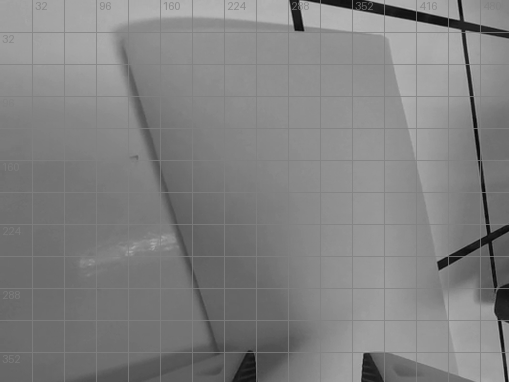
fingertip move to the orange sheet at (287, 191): 6 mm to the left, 35 mm up, 33 mm forward
